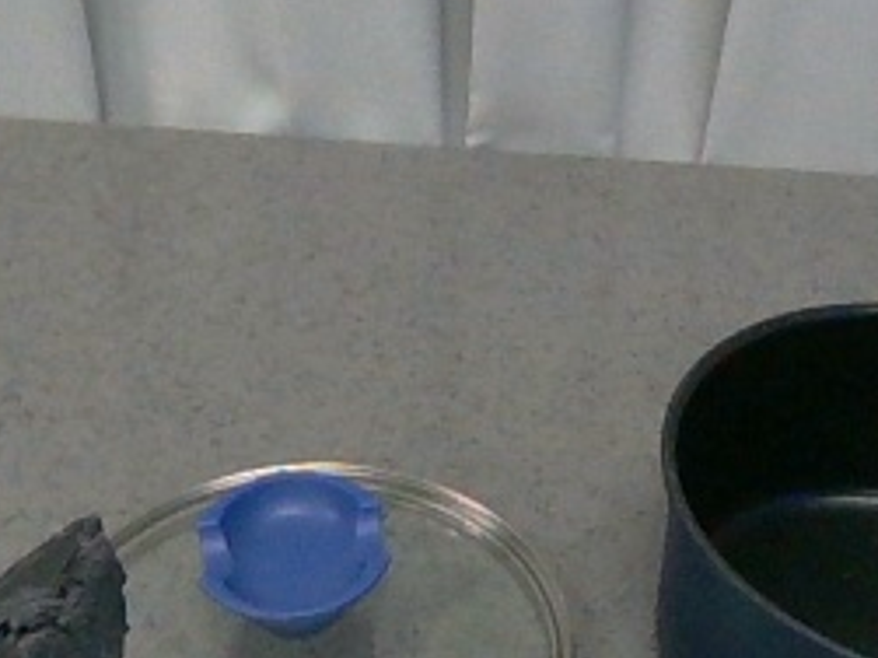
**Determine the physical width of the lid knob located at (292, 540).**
about 0.052 meters

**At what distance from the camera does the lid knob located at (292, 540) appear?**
about 0.419 meters

